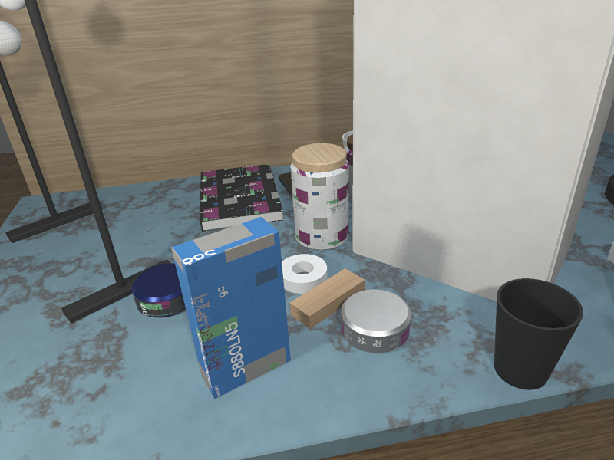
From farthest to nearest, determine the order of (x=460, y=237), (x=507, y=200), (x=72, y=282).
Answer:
1. (x=72, y=282)
2. (x=460, y=237)
3. (x=507, y=200)

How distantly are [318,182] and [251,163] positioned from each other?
1.495 feet

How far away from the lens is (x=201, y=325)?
0.463 metres

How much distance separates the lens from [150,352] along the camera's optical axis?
22.94 inches

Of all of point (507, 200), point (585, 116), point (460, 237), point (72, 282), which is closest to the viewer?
point (585, 116)

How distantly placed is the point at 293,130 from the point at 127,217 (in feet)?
1.381

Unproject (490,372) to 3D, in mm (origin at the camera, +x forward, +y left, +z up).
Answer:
(532, -206, -160)

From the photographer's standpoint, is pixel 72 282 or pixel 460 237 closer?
pixel 460 237

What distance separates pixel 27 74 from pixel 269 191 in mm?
528

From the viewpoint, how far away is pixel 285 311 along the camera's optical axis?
1.701 ft

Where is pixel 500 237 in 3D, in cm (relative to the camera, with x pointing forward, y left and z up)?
(58.7, -23.9, -0.9)

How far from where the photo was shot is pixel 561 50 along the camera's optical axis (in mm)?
460

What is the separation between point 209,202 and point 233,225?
78 mm

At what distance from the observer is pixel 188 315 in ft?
1.607

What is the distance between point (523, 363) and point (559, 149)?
22.8cm

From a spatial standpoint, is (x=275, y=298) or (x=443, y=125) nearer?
(x=275, y=298)

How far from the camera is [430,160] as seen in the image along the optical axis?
59.5cm

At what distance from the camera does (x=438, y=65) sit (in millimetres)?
535

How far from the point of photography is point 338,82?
41.33 inches

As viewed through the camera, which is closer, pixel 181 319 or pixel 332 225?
pixel 181 319

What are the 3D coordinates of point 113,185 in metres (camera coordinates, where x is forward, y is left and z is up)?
(1.072, 0.437, 0.102)

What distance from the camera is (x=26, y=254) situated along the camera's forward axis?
30.97 inches

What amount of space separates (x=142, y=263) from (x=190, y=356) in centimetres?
23.3
